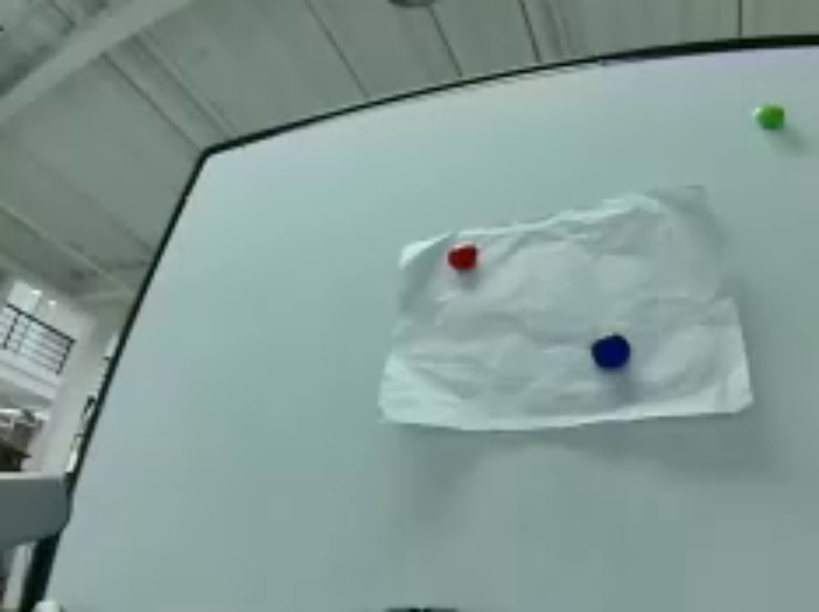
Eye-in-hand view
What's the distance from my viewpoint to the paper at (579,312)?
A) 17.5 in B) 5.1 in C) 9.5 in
A
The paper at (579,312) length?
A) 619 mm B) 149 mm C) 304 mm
C
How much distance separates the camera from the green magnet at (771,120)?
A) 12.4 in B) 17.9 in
B
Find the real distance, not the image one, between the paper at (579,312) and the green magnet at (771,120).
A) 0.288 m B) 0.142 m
A
